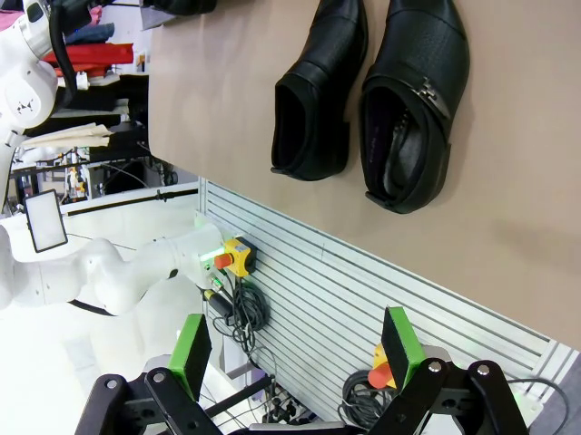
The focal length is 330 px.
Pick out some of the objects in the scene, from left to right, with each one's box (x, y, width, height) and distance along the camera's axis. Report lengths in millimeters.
- red folded cloth: [44, 44, 89, 21], 1396 mm
- red folded cloth: [54, 63, 56, 15], 1479 mm
- black leather shoe: [271, 0, 97, 180], 360 mm
- black leather shoe: [360, 0, 109, 214], 258 mm

